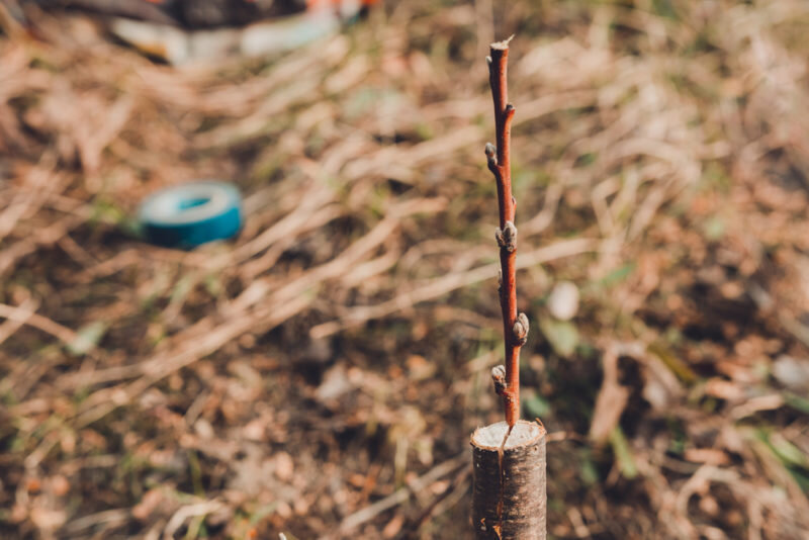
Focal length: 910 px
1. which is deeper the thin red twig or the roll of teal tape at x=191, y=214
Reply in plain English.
Measured from the camera, the farther of the thin red twig and the roll of teal tape at x=191, y=214 is the roll of teal tape.
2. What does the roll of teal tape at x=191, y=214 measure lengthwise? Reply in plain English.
The longest visible dimension of the roll of teal tape at x=191, y=214 is 6.4 centimeters.
